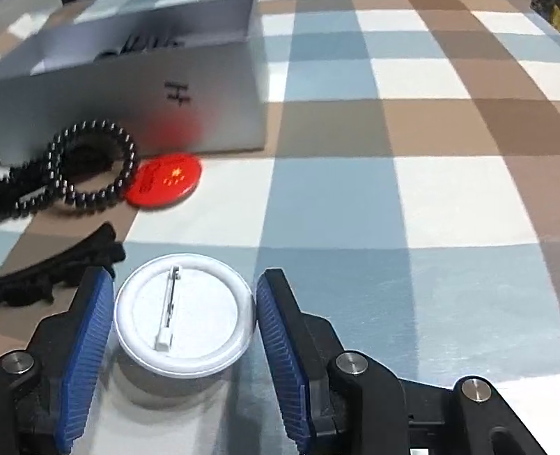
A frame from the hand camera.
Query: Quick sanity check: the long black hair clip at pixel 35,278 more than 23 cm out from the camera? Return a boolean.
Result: false
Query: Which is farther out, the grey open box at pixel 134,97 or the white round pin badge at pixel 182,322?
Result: the grey open box
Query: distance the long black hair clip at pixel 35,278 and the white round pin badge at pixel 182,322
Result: 9.0 cm
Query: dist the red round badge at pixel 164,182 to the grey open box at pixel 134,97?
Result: 4.9 cm
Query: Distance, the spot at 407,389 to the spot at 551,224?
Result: 14.2 cm
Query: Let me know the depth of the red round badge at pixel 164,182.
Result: 21.1 cm
